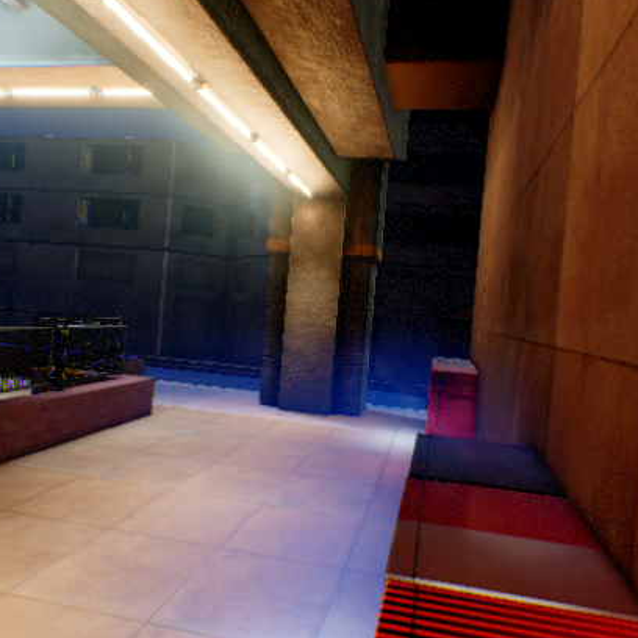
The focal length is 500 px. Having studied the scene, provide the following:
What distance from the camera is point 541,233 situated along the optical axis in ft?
12.7

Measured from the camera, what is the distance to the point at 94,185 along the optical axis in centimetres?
2896

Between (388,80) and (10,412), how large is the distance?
9.17 meters

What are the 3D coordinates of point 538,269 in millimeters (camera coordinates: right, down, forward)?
(1752, -391, 3865)

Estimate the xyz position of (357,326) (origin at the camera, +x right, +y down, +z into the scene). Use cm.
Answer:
(114, 20, 1431)

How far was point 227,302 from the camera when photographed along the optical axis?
29.8m

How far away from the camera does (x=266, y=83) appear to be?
761 cm

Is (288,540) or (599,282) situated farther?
(288,540)

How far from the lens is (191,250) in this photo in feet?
93.8

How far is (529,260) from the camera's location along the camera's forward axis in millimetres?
4342

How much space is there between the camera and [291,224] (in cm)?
1471

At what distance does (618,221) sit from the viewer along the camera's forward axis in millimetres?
2110

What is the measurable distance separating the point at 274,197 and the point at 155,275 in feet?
49.8

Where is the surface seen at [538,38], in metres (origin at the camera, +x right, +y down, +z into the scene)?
(2.20, -2.80, 4.85)

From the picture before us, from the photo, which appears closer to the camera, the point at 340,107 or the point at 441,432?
the point at 441,432

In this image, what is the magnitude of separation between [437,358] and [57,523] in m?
8.00

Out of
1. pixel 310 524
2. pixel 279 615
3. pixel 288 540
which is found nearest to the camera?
pixel 279 615

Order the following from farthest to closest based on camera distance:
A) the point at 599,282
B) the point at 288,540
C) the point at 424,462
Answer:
the point at 288,540
the point at 424,462
the point at 599,282

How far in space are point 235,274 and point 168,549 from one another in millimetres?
24014

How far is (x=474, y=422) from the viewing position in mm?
8679

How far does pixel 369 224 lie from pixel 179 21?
8800mm

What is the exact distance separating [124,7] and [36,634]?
6.37 meters

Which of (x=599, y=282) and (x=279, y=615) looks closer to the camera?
(x=599, y=282)
